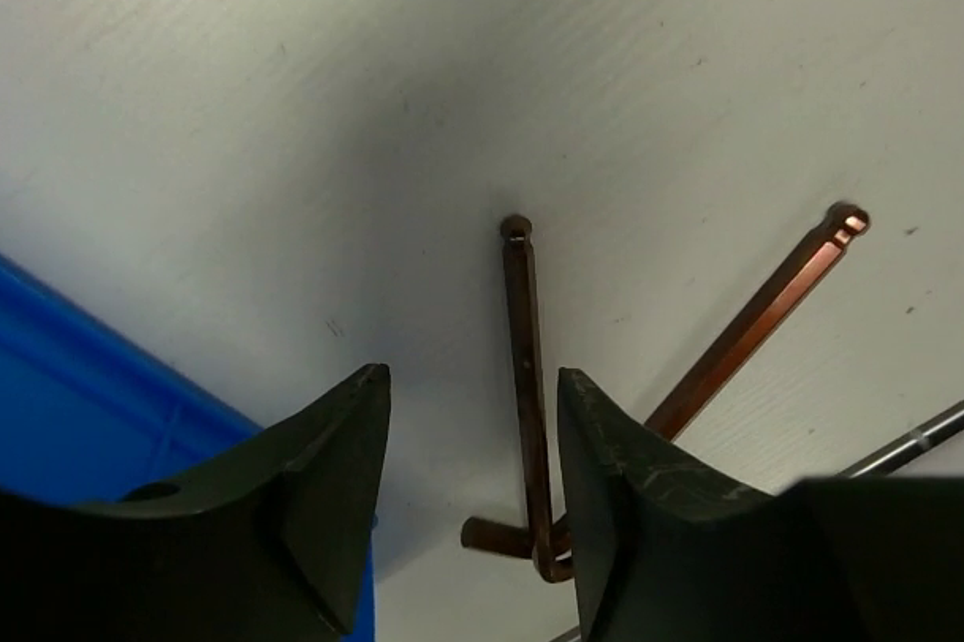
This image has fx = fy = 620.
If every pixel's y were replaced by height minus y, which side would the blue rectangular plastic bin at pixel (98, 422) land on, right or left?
Left
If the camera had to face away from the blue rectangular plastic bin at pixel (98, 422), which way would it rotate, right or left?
Right
